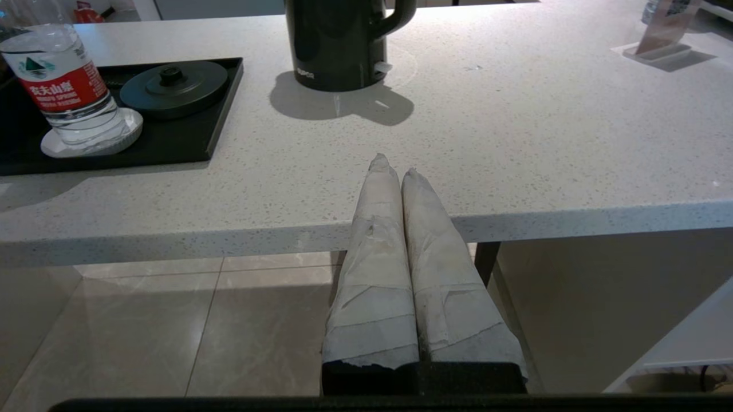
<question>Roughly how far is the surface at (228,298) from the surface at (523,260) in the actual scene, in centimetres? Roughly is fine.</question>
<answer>About 89 centimetres apart.</answer>
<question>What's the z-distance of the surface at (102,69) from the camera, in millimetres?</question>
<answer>Maybe 538 millimetres.</answer>
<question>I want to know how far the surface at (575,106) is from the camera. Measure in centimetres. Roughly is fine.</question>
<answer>The depth is 42 centimetres.</answer>
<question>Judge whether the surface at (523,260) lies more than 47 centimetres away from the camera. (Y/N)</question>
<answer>Y.</answer>
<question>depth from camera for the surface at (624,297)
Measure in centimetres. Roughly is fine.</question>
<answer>I'd estimate 64 centimetres.</answer>
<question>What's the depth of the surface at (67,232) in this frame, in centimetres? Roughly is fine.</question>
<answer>Roughly 31 centimetres.</answer>
